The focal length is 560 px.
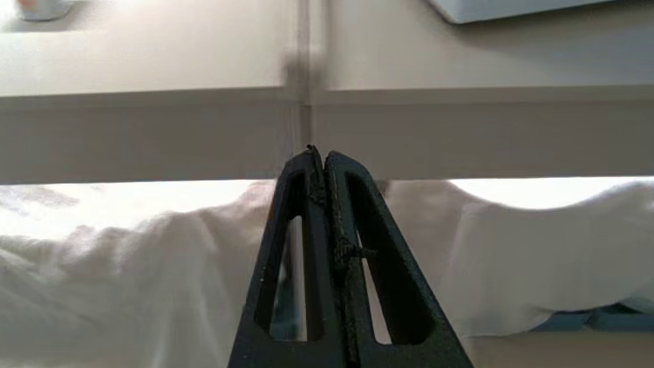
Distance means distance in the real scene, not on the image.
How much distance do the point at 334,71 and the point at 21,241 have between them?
1.785 feet

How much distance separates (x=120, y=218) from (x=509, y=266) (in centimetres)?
51.7

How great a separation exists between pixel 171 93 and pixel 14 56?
163mm

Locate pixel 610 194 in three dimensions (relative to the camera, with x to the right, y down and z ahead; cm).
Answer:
(34.3, 1.3, 72.1)

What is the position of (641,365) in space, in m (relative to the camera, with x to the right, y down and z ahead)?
(0.441, 0.258, 0.831)

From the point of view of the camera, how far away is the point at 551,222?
2.363ft

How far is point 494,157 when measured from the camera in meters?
0.49

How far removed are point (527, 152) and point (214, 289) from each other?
17.33 inches

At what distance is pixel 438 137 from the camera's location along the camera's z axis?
0.47 meters

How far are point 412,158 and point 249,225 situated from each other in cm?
31.5

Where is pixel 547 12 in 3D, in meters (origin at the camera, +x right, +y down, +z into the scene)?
(0.192, -0.151, 0.521)

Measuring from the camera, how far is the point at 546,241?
0.73m

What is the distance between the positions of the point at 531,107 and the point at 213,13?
0.29 metres

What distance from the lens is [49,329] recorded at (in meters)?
0.78

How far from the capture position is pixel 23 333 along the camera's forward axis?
77.9cm

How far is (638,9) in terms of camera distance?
20.65 inches

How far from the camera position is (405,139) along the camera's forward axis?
47.6 cm

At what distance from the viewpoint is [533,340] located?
0.84 meters

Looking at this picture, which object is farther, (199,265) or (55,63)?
(199,265)

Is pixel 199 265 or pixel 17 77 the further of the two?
pixel 199 265
